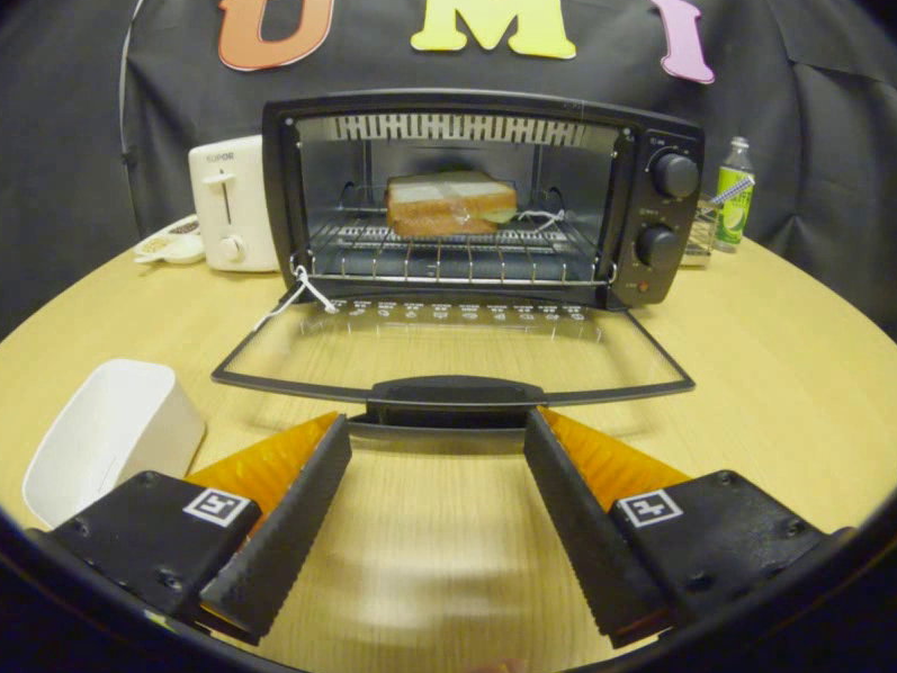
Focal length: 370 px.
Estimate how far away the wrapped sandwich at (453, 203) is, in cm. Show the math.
Actual size ≈ 10.3 cm
Edges: (387, 209), (516, 199)
Apparent size = √((516 - 387)² + (209 - 199)²) = 129 px
Distance from the camera = focal length · actual size / apparent size = 370 · 10.3 / 129 = 29.5 cm
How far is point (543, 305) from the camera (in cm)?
32.5
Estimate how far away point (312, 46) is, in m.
0.578
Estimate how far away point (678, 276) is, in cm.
40.6
